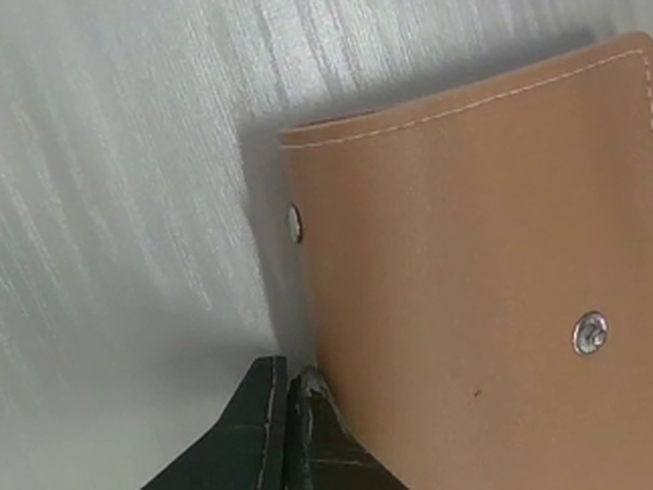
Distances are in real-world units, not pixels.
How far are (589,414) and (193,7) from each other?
0.105 m

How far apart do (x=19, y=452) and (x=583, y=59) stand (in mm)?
121

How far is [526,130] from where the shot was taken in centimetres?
13.8

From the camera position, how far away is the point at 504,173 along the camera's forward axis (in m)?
0.137

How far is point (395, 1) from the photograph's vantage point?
143mm

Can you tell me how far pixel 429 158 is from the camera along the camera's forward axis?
5.12 inches

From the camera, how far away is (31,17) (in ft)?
0.403

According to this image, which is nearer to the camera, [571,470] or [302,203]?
[302,203]

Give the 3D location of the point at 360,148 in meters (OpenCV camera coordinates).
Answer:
(0.005, -0.015, 0.125)

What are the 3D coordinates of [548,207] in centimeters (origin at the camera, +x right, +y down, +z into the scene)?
(3.9, -0.6, 14.2)

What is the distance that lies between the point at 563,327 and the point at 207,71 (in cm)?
7.9

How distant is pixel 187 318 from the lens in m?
0.141

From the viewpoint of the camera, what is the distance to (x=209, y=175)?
0.137 metres

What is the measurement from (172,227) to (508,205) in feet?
0.191

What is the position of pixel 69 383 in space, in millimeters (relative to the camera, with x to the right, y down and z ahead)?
(-45, 24, 136)

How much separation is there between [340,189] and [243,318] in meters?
0.033

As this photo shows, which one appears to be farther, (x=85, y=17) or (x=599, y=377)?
(x=599, y=377)

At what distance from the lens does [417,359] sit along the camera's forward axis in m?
0.135

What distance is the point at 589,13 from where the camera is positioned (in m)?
0.157

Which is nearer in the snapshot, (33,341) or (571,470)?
(33,341)

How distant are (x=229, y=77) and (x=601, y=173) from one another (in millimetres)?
69
